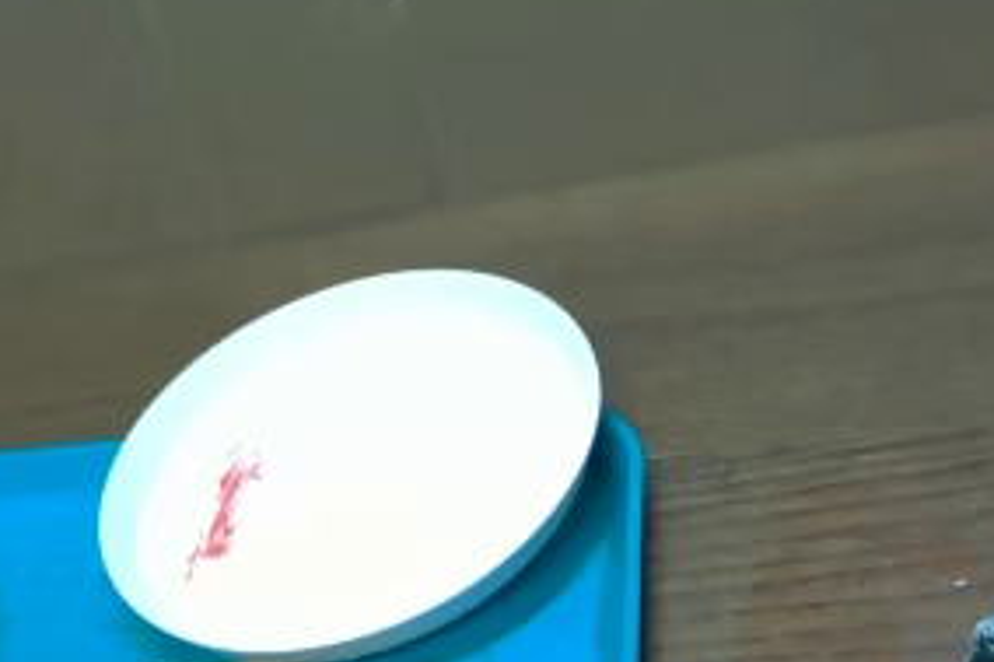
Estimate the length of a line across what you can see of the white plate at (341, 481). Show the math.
Real span: about 18.1 cm
Edges: (116, 588), (589, 352)
Span in the image = sqrt((589 - 116)^2 + (588 - 352)^2) = 529 px
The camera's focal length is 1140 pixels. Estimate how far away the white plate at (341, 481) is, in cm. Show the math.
Depth = focal length * real span / span in the image = 1140 * 18.1 / 529 = 39.0 cm
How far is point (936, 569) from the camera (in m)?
0.319
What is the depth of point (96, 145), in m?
0.687
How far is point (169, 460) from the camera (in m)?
0.436
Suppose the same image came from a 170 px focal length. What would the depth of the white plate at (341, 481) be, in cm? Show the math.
Depth = focal length * real span / span in the image = 170 * 18.1 / 529 = 5.8 cm
